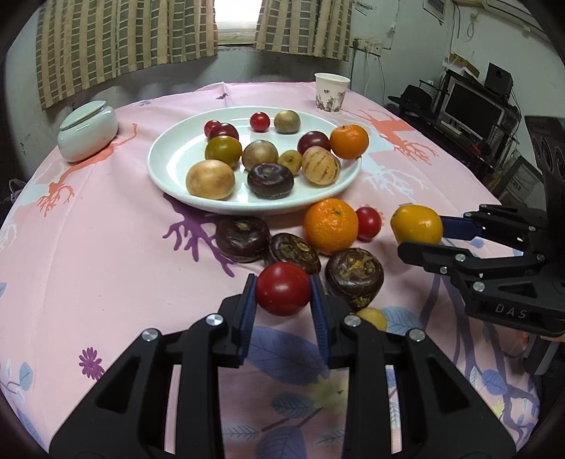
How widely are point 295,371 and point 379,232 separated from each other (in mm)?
147

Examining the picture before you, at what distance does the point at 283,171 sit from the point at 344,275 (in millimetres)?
111

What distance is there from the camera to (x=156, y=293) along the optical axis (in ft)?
0.45

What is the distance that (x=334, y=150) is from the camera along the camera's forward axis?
222 millimetres

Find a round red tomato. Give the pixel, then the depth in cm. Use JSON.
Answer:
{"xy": [283, 293], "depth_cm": 10.1}

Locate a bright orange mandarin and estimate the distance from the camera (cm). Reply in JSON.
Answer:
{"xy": [331, 226], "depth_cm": 15.8}

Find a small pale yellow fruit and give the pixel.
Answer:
(370, 317)

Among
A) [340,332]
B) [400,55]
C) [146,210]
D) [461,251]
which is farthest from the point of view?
[400,55]

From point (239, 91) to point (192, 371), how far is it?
1.790 ft

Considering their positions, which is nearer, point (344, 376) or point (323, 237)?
point (344, 376)

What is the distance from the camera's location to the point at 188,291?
5.69 inches

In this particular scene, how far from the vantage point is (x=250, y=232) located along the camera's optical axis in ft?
0.52

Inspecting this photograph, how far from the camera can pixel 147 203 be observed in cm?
19.5

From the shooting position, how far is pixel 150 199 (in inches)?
7.78

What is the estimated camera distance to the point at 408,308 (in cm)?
14.7

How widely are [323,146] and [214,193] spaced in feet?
0.43

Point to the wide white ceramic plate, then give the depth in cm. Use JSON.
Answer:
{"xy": [169, 159], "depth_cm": 23.4}

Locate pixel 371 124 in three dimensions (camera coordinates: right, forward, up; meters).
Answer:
(0.181, 0.383, 0.204)

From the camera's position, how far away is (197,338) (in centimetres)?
6.5

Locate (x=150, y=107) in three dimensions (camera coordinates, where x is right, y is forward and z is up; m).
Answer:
(-0.299, 0.372, 0.264)

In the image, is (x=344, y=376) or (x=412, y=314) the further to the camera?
(x=412, y=314)
